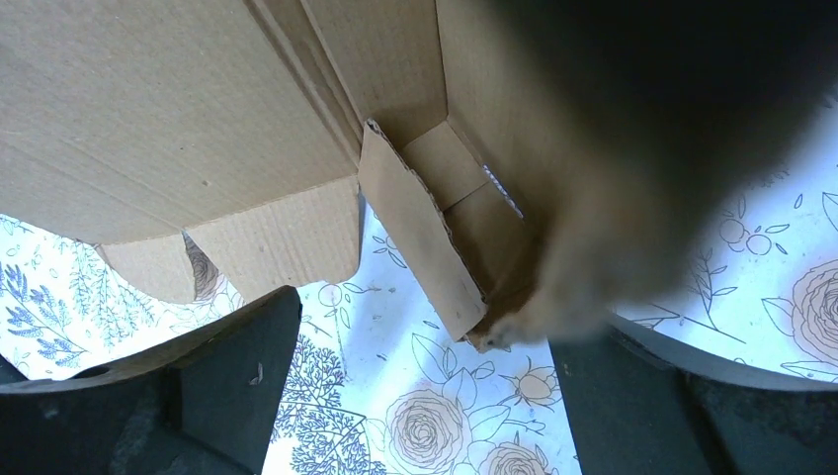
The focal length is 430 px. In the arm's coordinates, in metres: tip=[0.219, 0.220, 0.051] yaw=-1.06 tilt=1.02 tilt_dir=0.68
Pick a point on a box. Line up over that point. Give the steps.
Box: at (205, 116)
Spot straight below the gripper: (450, 295)
Error right in the image ≈ -0.067 m
Error up in the image ≈ 0.061 m
Image right, in the arm's axes = (cos(yaw), sin(yaw)) = (cos(-1.06), sin(-1.06)) = (0.489, -0.872)
Image up, in the arm's axes = (-sin(yaw), cos(yaw)) = (0.872, 0.489)
Move = error right × image right + error up × image up = -0.067 × (0.489, -0.872) + 0.061 × (0.872, 0.489) = (0.020, 0.088) m
New position = tip + move = (0.219, 0.220) + (0.020, 0.088) = (0.239, 0.308) m
Distance to move = √(0.020² + 0.088²) = 0.090 m
Lined up before the move (within 0.02 m)? 0.090 ≥ 0.02, so no
